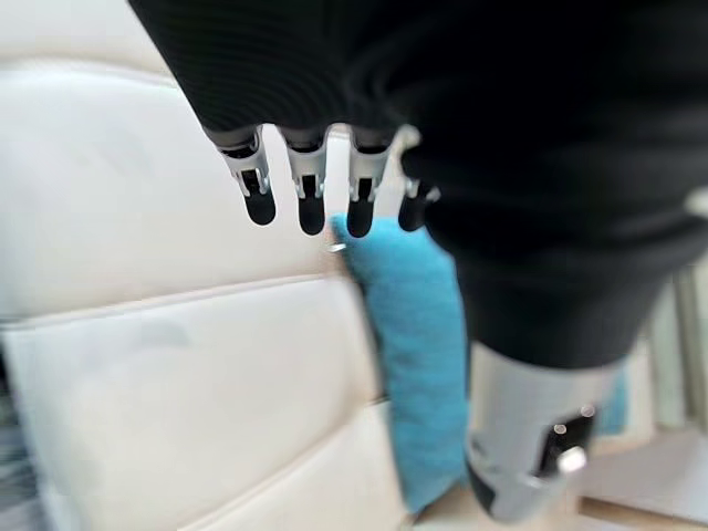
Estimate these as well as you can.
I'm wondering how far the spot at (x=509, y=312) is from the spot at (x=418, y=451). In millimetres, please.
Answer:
Somewhere around 452 millimetres.
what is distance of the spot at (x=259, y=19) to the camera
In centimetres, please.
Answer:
I'd estimate 5.9 centimetres.
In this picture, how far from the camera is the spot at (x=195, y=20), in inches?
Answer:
Its depth is about 2.4 inches.
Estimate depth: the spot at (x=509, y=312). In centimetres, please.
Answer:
Estimated at 6.4 centimetres.
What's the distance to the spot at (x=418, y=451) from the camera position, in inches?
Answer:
I'd estimate 18.1 inches.
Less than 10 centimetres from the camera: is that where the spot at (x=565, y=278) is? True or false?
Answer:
true
